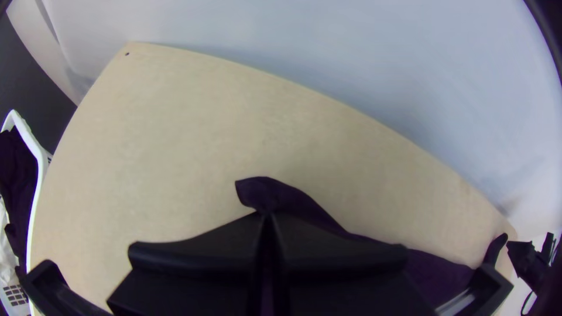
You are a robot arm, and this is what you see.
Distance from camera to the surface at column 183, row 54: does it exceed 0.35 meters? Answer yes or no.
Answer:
No.
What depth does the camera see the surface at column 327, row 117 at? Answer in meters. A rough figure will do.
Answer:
Roughly 0.21 meters from the viewpoint.
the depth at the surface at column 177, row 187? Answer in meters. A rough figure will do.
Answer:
Somewhere near 0.17 meters.
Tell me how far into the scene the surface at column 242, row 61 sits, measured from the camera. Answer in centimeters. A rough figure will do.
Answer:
Estimated at 23 centimeters.
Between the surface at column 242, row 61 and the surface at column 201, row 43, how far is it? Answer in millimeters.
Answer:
My estimate is 61 millimeters.
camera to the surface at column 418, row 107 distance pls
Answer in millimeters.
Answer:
It's roughly 196 millimeters from the lens.
